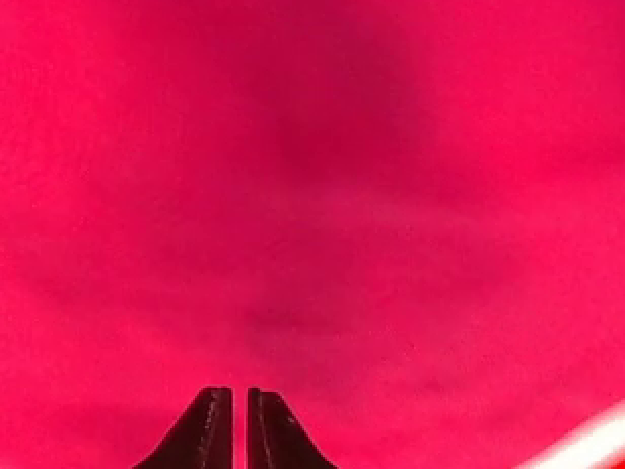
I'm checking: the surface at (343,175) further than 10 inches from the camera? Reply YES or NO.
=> NO
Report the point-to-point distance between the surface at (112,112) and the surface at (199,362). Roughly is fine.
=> 2 inches
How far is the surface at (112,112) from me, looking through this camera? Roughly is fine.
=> 5 inches
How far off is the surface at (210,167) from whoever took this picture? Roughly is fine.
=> 6 inches
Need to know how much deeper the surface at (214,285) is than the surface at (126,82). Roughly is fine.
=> 1 inch
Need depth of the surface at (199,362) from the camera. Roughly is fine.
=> 7 inches
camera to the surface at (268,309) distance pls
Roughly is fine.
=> 6 inches
